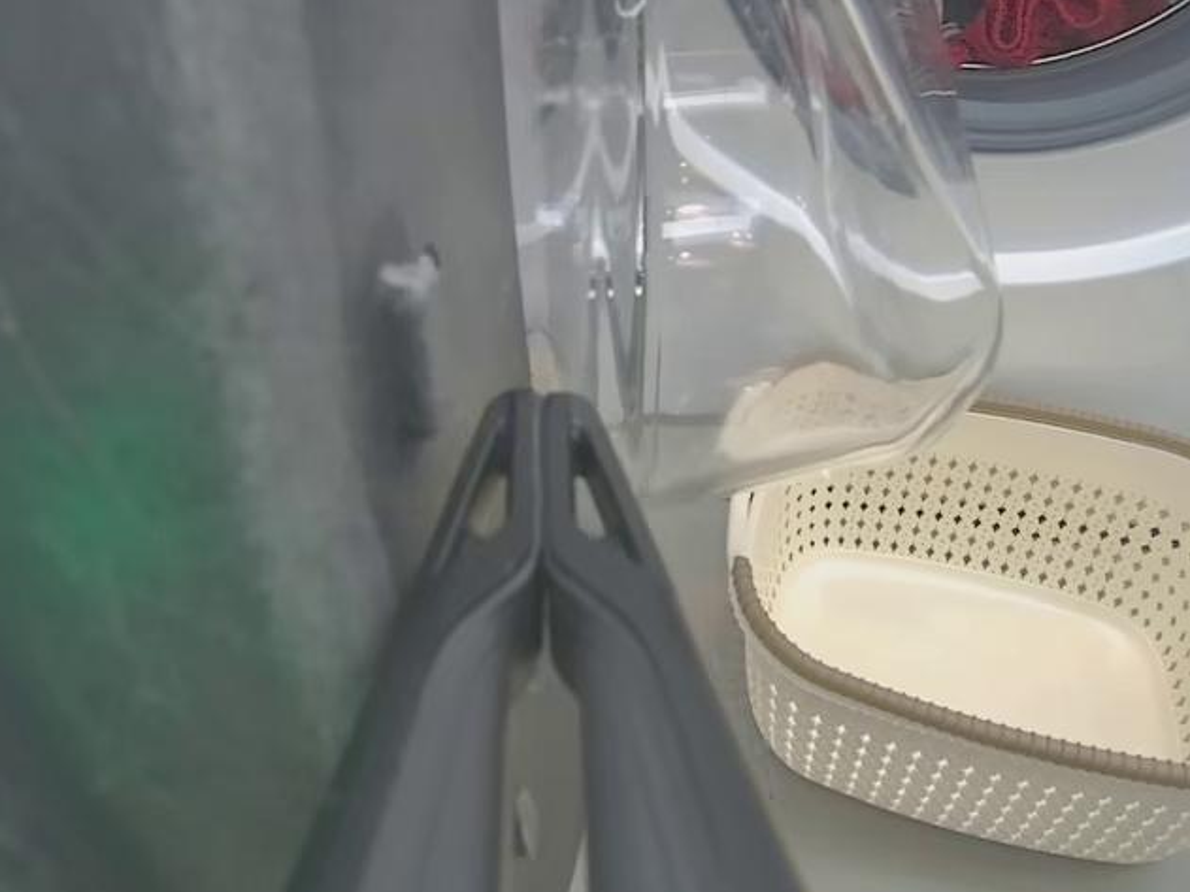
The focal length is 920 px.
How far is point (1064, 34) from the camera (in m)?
0.519
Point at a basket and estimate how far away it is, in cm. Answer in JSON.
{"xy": [1019, 617], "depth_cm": 59.7}
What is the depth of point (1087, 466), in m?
0.549
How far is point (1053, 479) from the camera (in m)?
0.564
